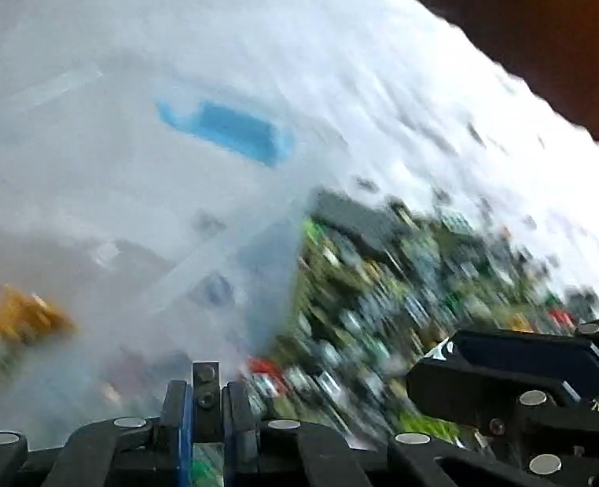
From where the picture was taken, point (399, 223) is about 500 mm away.
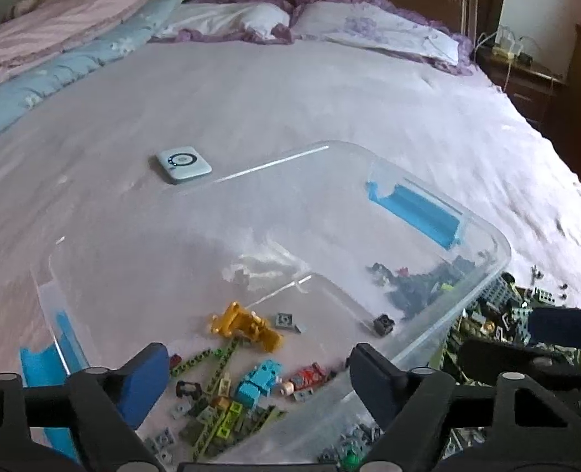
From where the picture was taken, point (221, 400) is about 300 mm away.
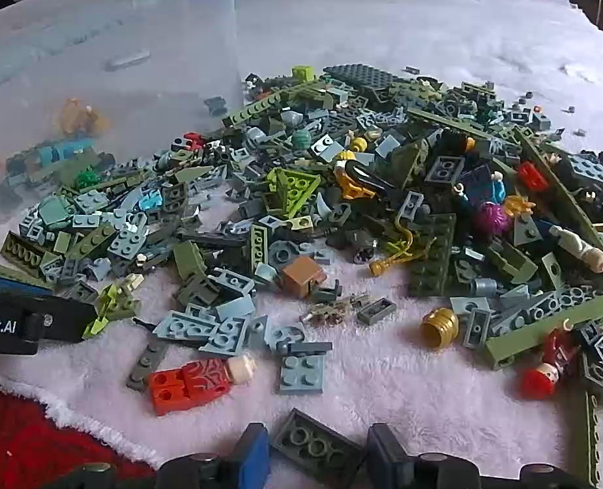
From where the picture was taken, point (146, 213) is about 279 mm away.
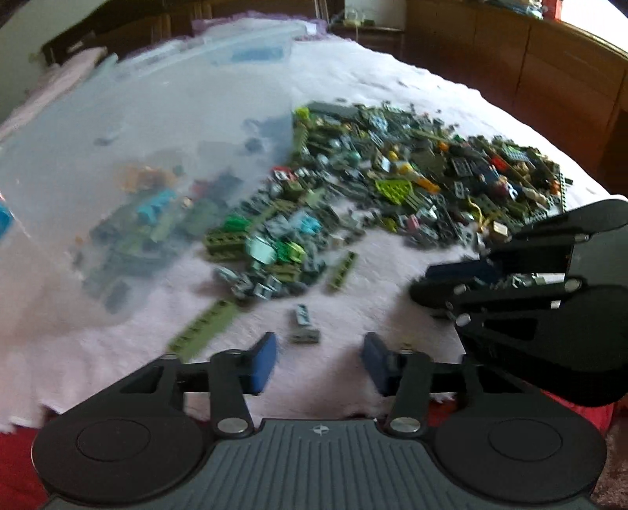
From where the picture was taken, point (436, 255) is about 212 mm away.
